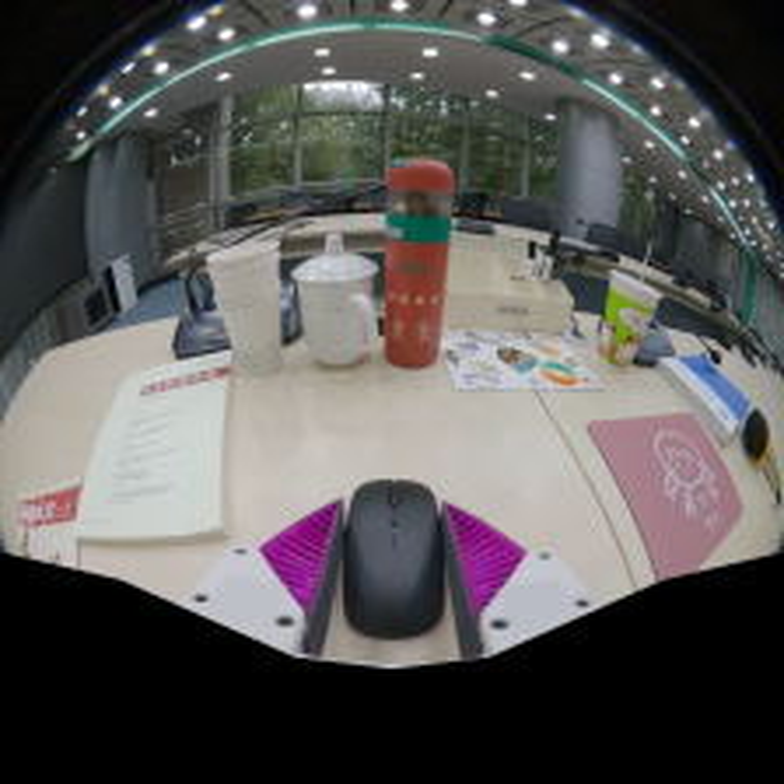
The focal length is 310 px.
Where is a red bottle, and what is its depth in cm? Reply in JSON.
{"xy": [421, 190], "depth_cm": 23.2}
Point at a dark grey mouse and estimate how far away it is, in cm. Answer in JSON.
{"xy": [393, 551], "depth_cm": 13.2}
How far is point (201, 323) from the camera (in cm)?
38.0
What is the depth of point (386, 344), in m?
0.34
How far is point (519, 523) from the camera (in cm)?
19.2
